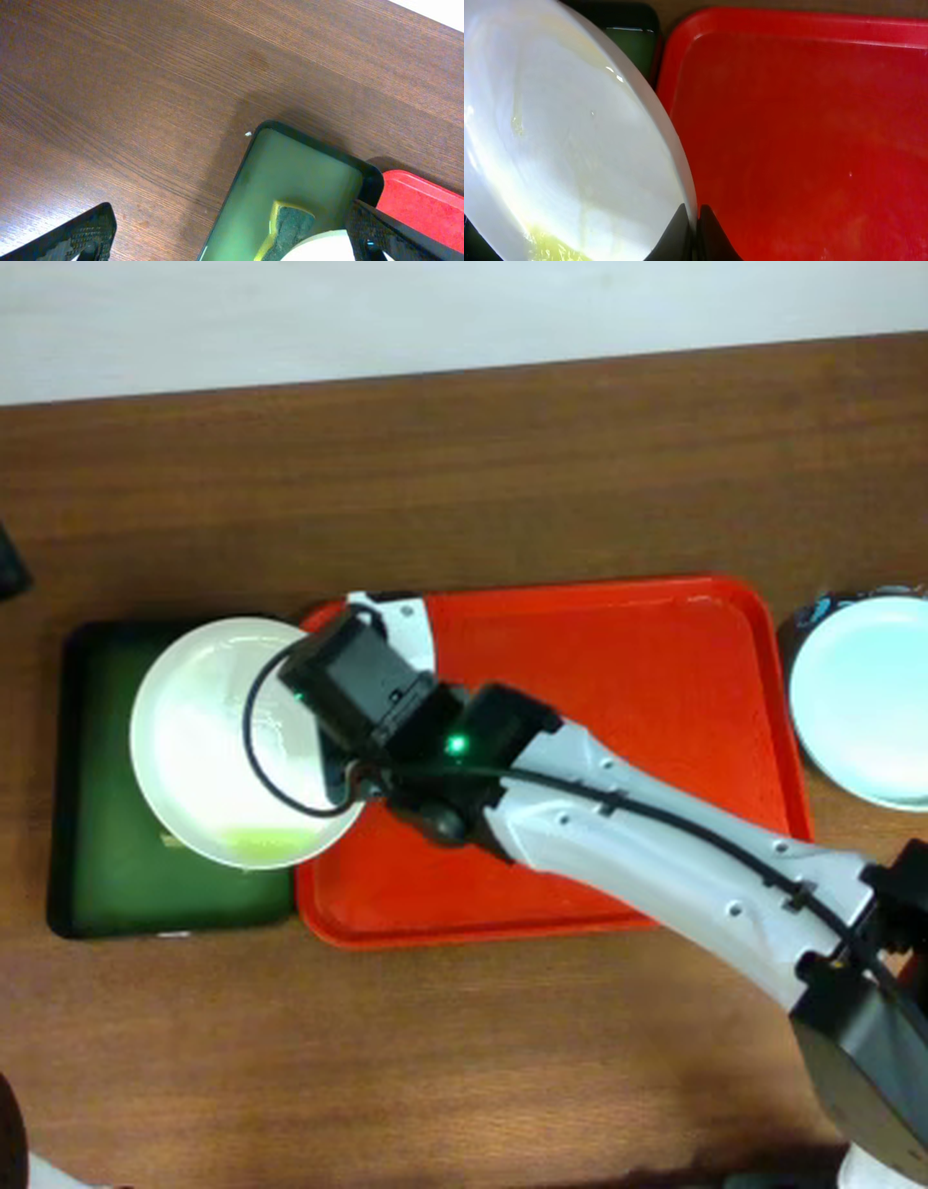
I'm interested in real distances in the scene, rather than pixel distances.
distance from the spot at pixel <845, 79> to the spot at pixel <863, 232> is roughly 124 mm
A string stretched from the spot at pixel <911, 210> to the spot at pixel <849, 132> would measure 71 mm.
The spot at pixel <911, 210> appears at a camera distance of 177 mm.
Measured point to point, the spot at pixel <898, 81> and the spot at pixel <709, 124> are 160 mm apart.
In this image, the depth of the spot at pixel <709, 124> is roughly 215 mm.
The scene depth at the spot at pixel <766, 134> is 205 mm.
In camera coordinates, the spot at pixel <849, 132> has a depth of 193 mm.
